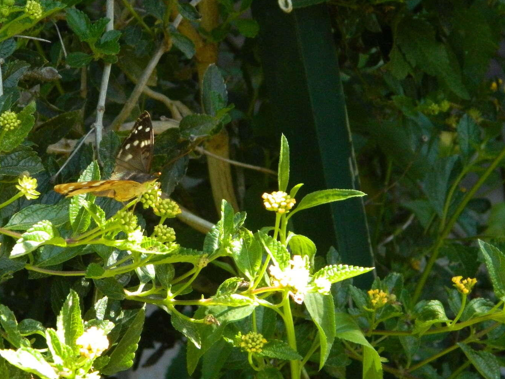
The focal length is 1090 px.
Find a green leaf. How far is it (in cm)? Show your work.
Position in the image: (322, 321)
Endpoints: (317, 293), (322, 367)
Size in pixels = √((322 − 317)² + (367 − 293)²) = 74 px
True size ≈ 3.6 cm
Distance from the camera = focal length × true size ÷ size in pixels = 1090 × 3.6 ÷ 74 = 53.0 cm
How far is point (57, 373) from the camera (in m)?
0.486
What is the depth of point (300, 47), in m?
0.672
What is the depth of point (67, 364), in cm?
48.4
